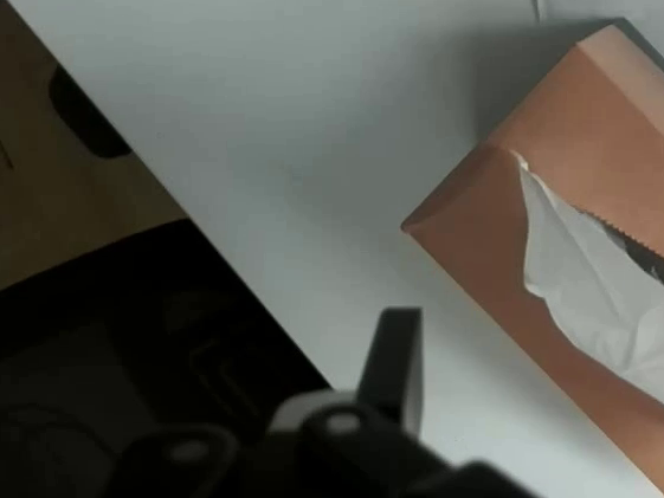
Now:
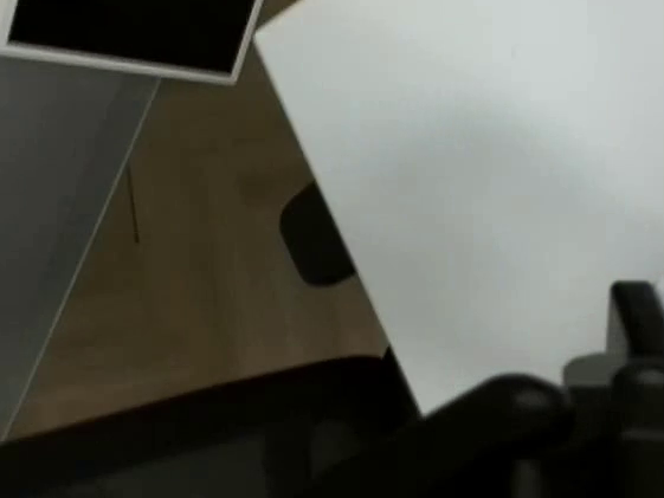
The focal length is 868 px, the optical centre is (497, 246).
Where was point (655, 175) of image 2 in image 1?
out of view
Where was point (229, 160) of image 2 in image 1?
hidden
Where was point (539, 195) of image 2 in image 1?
out of view
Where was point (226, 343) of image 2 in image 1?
hidden
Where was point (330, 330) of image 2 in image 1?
hidden
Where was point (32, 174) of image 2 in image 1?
out of view
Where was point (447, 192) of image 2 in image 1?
[176, 20]
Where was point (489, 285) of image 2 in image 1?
[248, 109]
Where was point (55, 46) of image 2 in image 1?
out of view
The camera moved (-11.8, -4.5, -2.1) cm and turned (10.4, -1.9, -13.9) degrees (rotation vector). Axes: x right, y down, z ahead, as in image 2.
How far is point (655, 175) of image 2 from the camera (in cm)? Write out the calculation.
Same point in image 1: out of view, so can't triangulate
Estimated depth ≈ 52.7 cm
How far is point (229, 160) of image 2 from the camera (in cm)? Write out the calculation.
Same point in image 1: hidden, so can't triangulate
Estimated depth ≈ 154.1 cm
